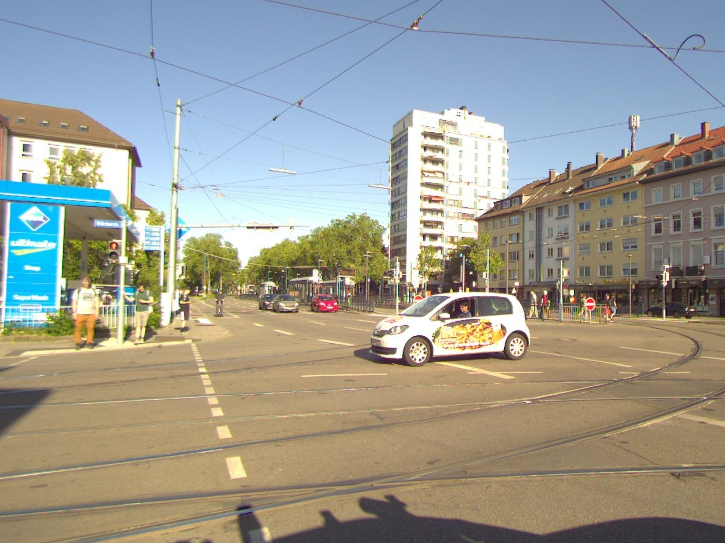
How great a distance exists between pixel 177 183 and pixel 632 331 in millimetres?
24488

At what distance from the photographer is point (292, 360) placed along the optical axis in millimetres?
10303

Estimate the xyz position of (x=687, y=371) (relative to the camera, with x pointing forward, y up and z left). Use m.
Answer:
(8.58, -1.79, -6.05)

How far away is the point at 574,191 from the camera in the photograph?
61.3m

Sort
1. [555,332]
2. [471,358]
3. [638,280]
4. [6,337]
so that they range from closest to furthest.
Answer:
[471,358] → [6,337] → [555,332] → [638,280]

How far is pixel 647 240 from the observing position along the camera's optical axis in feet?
170

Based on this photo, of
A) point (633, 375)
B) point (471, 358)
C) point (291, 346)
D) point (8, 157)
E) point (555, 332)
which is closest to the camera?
point (633, 375)

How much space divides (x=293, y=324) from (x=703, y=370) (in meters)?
16.8

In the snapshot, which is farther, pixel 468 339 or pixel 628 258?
pixel 628 258

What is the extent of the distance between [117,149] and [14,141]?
9.41 meters

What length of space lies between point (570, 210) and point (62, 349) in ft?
203

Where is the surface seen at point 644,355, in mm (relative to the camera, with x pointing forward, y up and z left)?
(10963, -1889, -6621)

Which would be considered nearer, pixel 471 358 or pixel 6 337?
pixel 471 358

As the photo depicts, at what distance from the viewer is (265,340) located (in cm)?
1450

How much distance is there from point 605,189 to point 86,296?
58375mm

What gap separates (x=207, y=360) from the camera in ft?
33.7

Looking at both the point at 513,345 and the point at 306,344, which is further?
the point at 306,344

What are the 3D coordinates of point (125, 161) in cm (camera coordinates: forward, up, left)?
(5994, 1233, 2721)

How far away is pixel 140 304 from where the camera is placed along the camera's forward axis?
1518cm

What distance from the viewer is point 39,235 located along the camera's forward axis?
16.0 metres

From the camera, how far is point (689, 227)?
4717 cm

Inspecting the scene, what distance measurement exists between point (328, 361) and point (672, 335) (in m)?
12.5

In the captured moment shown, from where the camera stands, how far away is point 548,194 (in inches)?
2649
